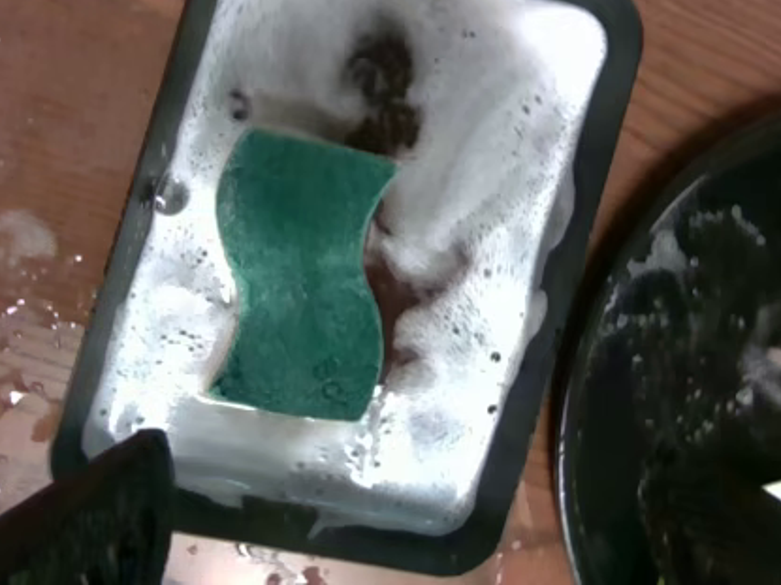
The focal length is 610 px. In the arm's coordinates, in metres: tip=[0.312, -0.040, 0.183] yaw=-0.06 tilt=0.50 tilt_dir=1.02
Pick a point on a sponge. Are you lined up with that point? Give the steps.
Sponge: pixel (296, 275)
Where the gripper would land: (306, 322)
Error right in the image ≈ -0.004 m
Error up in the image ≈ 0.020 m
Image right, in the arm's axes = (cos(yaw), sin(yaw)) = (cos(-0.06), sin(-0.06)) = (0.998, -0.060)
Image up, in the arm's axes = (-sin(yaw), cos(yaw)) = (0.060, 0.998)
Move = error right · image right + error up · image up = -0.004 · (0.998, -0.060) + 0.020 · (0.060, 0.998) = (-0.003, 0.020) m
Target = tip + move = (0.312, -0.040) + (-0.003, 0.020) = (0.309, -0.020) m
Distance to move = √((-0.003)² + 0.020²) = 0.02022 m
Lined up (within 0.02 m)? 0.02022 ≥ 0.02, so no
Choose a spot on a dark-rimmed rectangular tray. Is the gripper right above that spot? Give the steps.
Dark-rimmed rectangular tray: pixel (366, 546)
Where the gripper would land: (306, 322)
Error right in the image ≈ 0.026 m
Error up in the image ≈ -0.099 m
Image right, in the arm's axes = (cos(yaw), sin(yaw)) = (cos(-0.06), sin(-0.06)) = (0.998, -0.060)
Image up, in the arm's axes = (-sin(yaw), cos(yaw)) = (0.060, 0.998)
Move = error right · image right + error up · image up = 0.026 · (0.998, -0.060) + (-0.099) · (0.060, 0.998) = (0.020, -0.100) m
Target = tip + move = (0.312, -0.040) + (0.020, -0.100) = (0.332, -0.140) m
Distance to move = √(0.020² + (-0.100)²) = 0.102 m
Lined up (within 0.02 m)? 0.102 ≥ 0.02, so no
